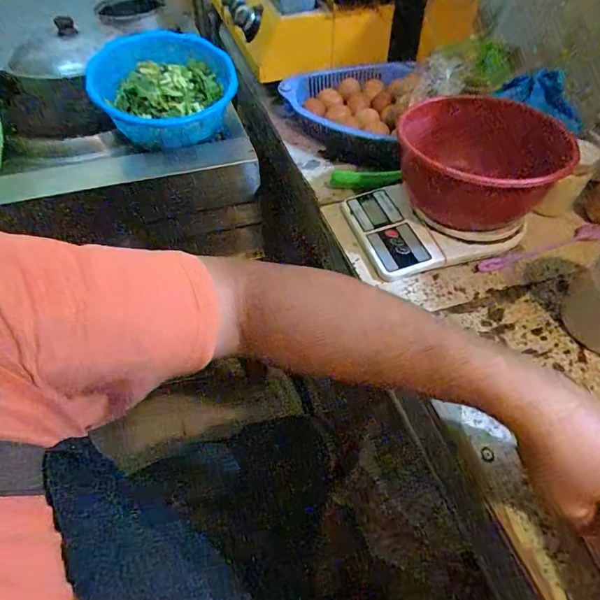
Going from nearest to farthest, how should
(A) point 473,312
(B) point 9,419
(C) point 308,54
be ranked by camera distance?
(B) point 9,419 → (A) point 473,312 → (C) point 308,54

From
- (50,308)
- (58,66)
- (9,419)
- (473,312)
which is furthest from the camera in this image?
(58,66)

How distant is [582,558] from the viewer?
0.301 metres

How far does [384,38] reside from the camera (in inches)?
31.75

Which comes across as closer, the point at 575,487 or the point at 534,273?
the point at 575,487

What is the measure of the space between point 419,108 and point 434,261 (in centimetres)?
21.1

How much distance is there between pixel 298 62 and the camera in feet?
2.693

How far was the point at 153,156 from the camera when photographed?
0.693 metres

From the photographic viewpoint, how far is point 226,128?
67.2 cm

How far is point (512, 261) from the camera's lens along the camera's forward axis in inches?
20.02

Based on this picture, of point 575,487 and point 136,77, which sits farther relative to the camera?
point 136,77

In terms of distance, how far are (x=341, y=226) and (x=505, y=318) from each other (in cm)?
22.0

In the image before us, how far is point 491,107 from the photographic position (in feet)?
1.705

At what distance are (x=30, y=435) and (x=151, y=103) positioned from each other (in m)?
0.591

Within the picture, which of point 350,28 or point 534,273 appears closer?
point 534,273

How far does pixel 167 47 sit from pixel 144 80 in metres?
0.073

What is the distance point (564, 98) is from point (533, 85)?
45 mm

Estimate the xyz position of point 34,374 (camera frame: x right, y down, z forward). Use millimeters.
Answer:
(-148, 42, 232)

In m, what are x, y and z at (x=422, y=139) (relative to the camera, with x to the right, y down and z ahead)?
(0.165, -0.217, 0.561)

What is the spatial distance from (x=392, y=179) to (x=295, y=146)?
0.190 meters

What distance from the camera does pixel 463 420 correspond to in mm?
380

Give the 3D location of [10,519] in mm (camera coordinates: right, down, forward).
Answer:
(-129, 97, 184)

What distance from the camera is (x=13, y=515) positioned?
0.186m
